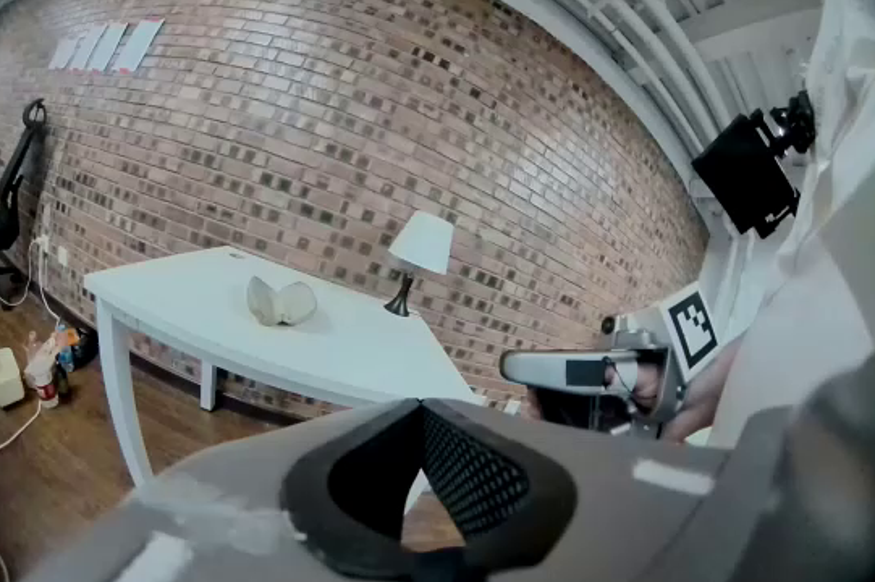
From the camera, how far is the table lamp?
76.8 cm.
